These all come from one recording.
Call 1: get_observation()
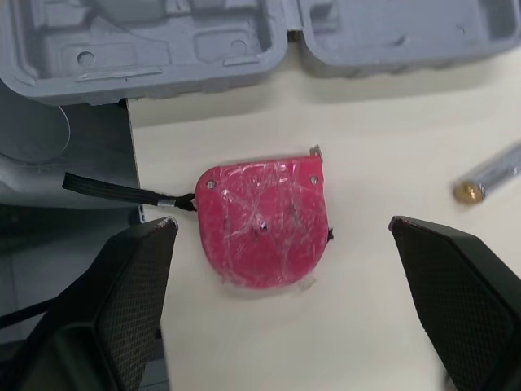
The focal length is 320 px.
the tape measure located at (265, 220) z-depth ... 13.7 centimetres
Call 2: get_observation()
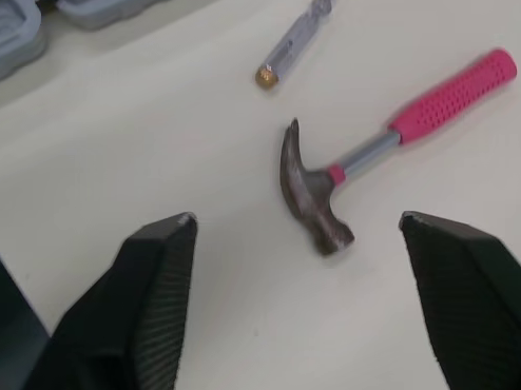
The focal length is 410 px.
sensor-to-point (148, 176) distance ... 21.3 centimetres
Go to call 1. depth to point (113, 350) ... 6.0 centimetres
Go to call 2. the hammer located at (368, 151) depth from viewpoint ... 23.2 centimetres
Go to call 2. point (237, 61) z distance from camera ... 23.6 centimetres
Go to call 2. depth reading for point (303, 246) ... 22.3 centimetres
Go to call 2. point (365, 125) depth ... 24.4 centimetres
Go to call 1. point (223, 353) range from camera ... 14.7 centimetres
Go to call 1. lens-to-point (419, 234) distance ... 8.6 centimetres
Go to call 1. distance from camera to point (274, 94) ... 15.8 centimetres
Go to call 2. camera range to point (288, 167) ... 21.9 centimetres
